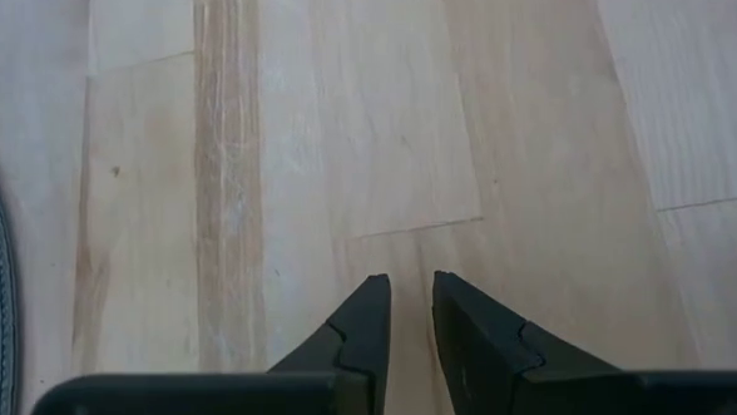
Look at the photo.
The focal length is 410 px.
depth of the spot at pixel [92, 64]:
6.4in
depth to the spot at pixel [362, 271]:
4.9in
depth of the spot at pixel [512, 152]:
5.0in
distance camera to the spot at pixel [99, 300]:
5.4in
the spot at pixel [189, 408] range from camera:
1.4in
3D dist the spot at pixel [362, 271] to the spot at pixel [123, 0]:
6.0in
